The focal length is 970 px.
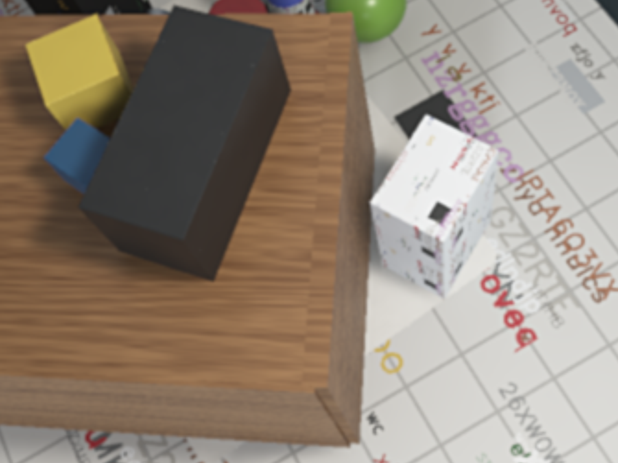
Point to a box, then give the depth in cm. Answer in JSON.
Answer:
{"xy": [190, 142], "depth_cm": 59.0}

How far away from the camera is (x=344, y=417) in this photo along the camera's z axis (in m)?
0.72

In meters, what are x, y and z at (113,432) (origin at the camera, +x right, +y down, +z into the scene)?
(-0.172, 0.175, 0.873)

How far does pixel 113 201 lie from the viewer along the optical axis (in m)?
0.58

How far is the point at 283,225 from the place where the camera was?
655 mm

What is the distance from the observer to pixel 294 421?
730 millimetres

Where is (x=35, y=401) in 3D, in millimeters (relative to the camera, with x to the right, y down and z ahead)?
(-204, 126, 738)

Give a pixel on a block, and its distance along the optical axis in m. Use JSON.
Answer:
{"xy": [82, 74], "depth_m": 0.654}

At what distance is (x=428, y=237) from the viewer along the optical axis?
2.422 ft

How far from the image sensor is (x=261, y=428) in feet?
2.56

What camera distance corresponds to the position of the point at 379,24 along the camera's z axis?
920mm

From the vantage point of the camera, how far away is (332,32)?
70.1cm
